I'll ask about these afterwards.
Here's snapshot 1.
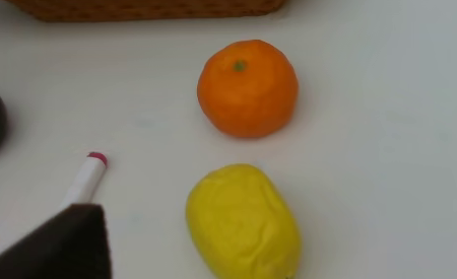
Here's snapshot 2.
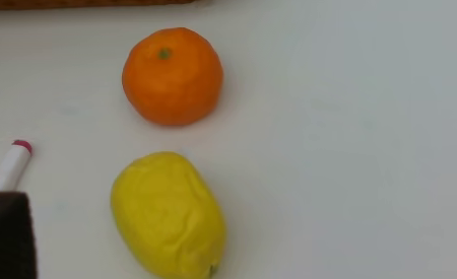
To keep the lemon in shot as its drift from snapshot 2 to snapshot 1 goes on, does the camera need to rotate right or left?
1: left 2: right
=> 2
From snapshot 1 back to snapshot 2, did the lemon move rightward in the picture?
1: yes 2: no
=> 2
